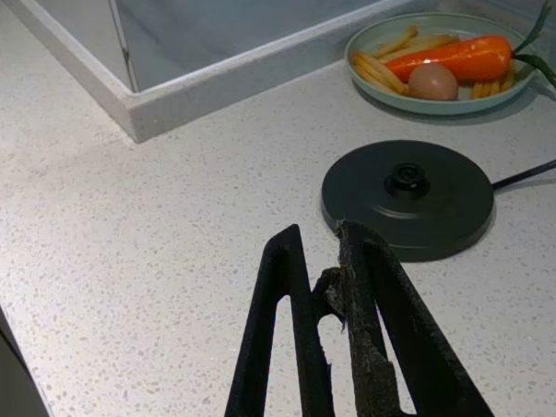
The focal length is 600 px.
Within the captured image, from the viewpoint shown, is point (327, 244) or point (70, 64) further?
point (70, 64)

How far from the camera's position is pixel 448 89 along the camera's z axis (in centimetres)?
57.0

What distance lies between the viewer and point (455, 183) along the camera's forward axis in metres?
0.48

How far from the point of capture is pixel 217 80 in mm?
611

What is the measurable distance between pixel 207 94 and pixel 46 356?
12.27 inches

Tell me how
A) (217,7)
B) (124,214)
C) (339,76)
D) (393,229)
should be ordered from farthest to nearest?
(339,76), (217,7), (124,214), (393,229)

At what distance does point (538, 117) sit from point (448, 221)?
0.20 meters

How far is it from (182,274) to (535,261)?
26.6 cm

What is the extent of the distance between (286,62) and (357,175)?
20.0 cm

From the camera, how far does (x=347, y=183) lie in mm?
499

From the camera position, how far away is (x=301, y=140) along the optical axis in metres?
0.57

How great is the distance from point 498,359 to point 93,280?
297 mm

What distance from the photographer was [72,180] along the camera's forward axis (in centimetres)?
55.5

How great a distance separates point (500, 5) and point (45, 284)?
55.9cm

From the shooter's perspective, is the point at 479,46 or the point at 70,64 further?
the point at 70,64

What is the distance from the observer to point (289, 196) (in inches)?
20.22

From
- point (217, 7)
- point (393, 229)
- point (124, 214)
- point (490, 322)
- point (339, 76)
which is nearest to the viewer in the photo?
point (490, 322)

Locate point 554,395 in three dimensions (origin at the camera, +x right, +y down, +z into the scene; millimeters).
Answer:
(172, 116, 357)

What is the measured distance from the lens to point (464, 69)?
23.39 inches

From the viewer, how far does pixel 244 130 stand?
59.6 cm

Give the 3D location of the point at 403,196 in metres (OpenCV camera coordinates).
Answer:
(0.100, -0.008, 0.473)

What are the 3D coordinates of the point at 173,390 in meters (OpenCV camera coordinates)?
(-0.066, 0.117, 0.375)
